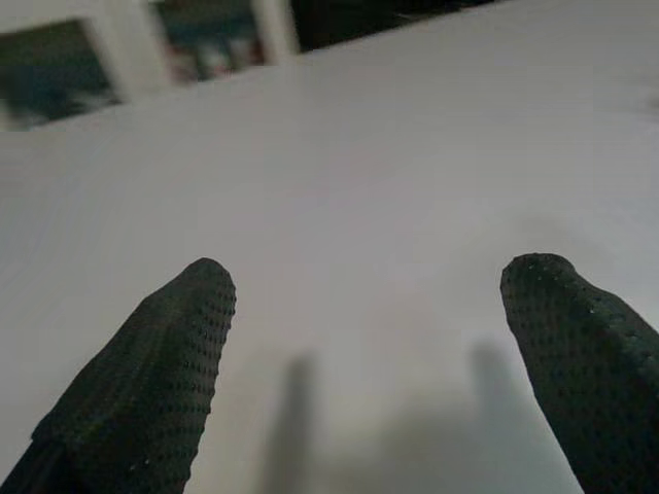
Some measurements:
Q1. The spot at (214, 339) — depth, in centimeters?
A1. 8.5

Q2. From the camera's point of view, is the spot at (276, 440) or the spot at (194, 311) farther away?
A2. spot at (276, 440)

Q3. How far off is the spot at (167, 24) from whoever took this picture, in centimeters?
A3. 87.9

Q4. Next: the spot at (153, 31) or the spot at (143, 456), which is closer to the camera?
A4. spot at (143, 456)

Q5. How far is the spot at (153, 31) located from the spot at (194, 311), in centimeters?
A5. 97.0

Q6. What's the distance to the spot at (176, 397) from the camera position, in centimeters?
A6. 6.8

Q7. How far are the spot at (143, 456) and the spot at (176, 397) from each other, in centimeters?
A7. 1.0

